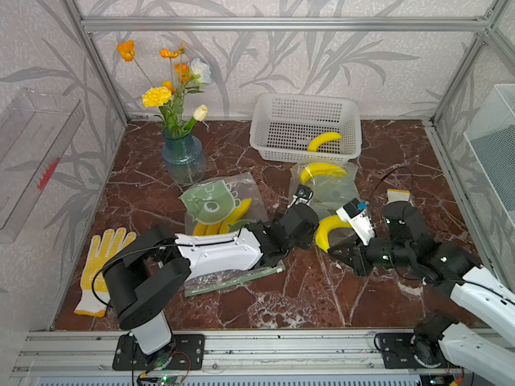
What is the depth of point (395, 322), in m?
0.79
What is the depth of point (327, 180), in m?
1.00
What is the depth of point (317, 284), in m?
0.85
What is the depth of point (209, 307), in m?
0.82
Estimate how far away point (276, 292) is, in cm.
83.8
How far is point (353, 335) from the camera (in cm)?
78.4
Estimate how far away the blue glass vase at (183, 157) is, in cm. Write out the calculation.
Edges: (162, 157), (204, 157)
Real span ≈ 12.1 cm
Apparent span = 204 - 162 = 42 px
Focal length ≈ 330 px
Depth = focal length × real span / apparent span = 330 × 12.1 / 42 = 95.1 cm
